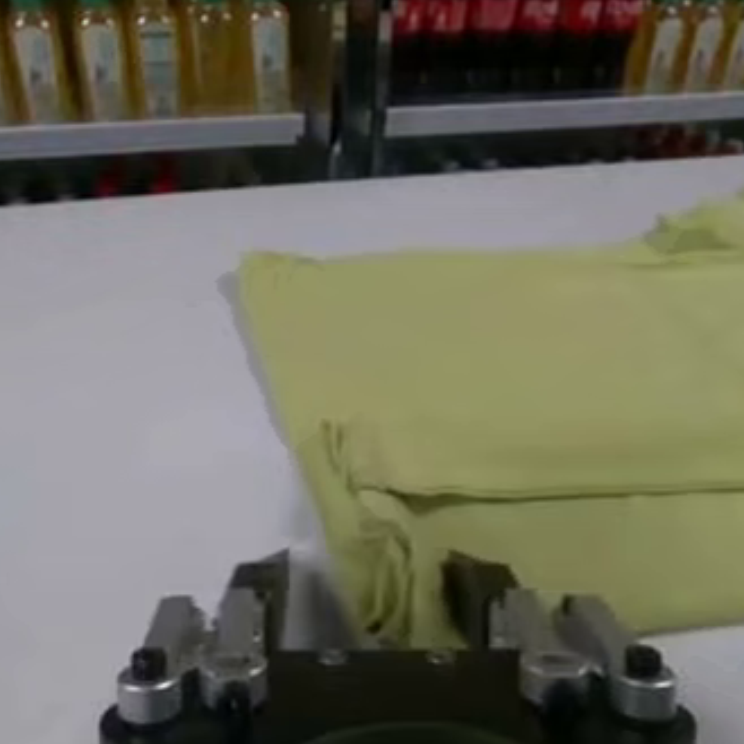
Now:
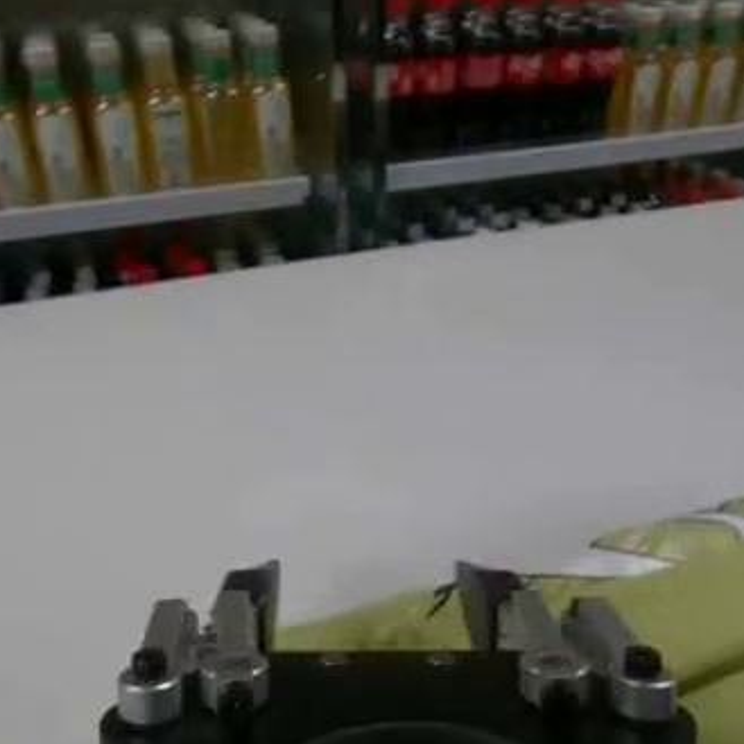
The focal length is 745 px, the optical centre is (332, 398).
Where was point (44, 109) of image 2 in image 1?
[23, 20]
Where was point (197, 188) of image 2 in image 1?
[185, 119]
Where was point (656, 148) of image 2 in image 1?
[673, 110]
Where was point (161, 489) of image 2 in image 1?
[84, 415]
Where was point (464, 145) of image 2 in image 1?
[471, 93]
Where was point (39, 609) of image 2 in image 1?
out of view
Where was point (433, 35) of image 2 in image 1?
out of view
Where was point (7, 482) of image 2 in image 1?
out of view
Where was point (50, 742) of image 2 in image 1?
out of view
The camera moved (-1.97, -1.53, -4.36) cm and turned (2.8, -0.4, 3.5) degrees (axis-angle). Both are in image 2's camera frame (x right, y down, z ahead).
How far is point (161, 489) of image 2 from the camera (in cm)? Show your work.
In image 1: (84, 415)
Lens distortion: small
Without the rotation = (84, 415) rotated by (-2.8, 0.4, -3.5) degrees = (92, 466)
Disparity in x = 92 - 161 = -69 px
Pixels from centre = 92 - 332 = -240 px
Depth = (focal length * move right - pixels from centre * move ahead) / disparity = (745 * (-1.97) - (-240) * (-4.36)) / (-69) = (-1467.65 - 1046.4) / (-69) = -2514.05 / (-69) = 36.4 cm
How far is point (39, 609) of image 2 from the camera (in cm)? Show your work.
In image 1: out of view, so can't triangulate
Depth by eye: about 29.5 cm
